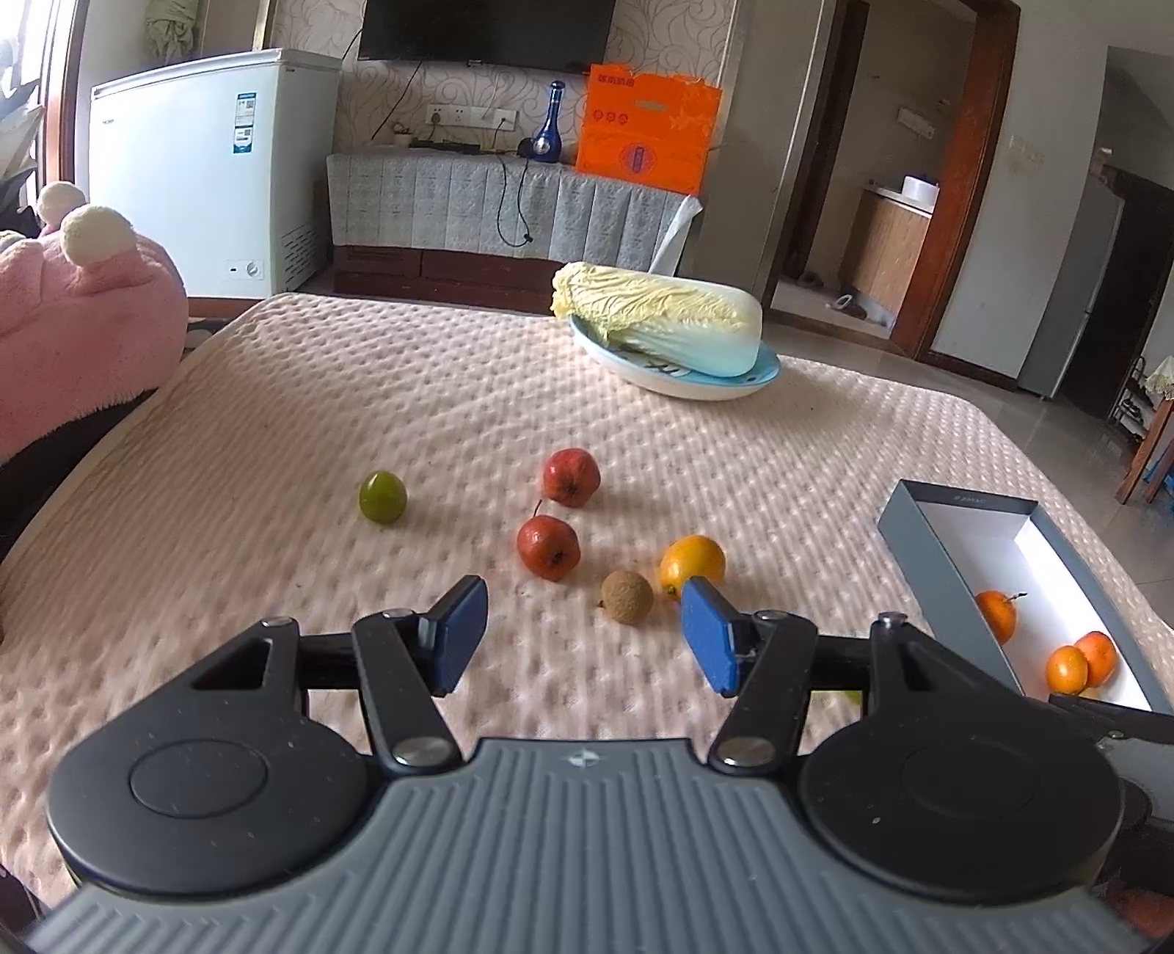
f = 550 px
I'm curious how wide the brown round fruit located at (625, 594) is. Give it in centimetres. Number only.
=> 2.5
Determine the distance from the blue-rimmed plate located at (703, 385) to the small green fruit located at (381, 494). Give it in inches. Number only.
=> 10.4
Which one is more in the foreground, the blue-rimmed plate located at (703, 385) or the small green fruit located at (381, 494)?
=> small green fruit
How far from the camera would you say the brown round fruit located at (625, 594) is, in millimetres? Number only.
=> 250
